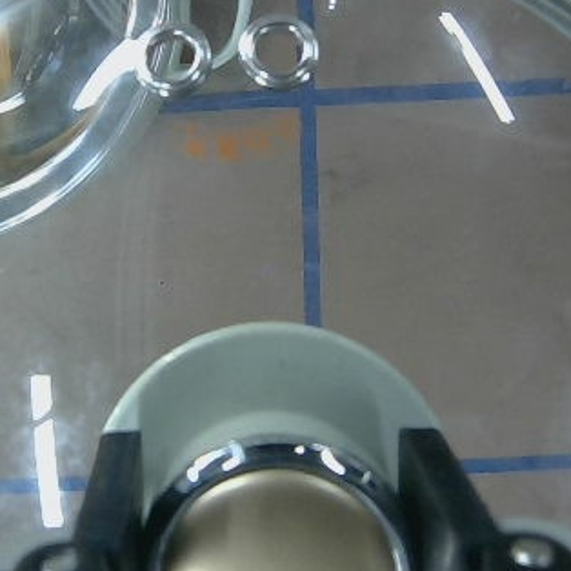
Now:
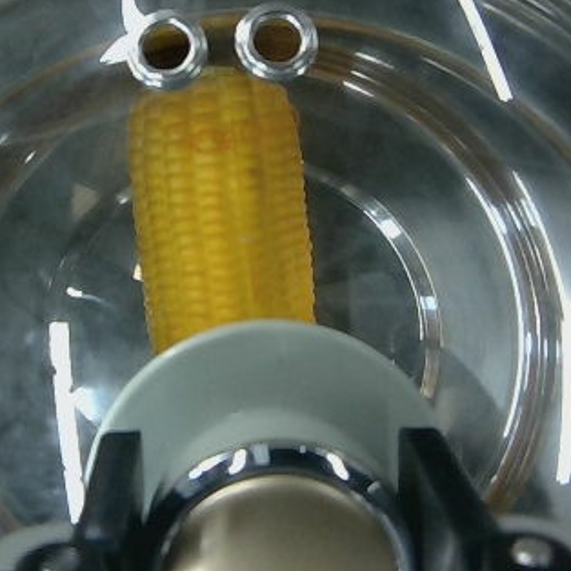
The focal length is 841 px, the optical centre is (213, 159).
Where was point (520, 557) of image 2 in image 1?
on the gripper
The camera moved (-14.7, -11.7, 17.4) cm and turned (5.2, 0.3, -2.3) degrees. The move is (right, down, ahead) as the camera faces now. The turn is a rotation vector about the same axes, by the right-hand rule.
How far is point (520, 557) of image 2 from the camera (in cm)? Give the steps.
Same point in image 1: it moves with the camera, so can't triangulate
Depth ≈ 10.9 cm
